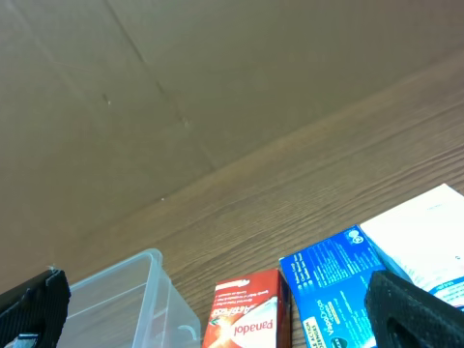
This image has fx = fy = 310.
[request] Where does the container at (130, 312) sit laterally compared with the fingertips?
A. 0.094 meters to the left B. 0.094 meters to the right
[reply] A
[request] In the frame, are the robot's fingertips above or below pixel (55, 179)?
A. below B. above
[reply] A
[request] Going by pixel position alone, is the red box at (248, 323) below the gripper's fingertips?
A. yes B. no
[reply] A
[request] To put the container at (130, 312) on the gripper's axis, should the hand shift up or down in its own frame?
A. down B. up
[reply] A
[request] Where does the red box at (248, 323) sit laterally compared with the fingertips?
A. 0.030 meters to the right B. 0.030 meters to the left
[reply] A
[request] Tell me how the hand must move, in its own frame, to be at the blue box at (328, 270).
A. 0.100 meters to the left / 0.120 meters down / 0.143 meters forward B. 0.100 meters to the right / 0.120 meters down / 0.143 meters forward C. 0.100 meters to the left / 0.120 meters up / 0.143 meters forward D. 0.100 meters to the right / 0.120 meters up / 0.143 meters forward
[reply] B
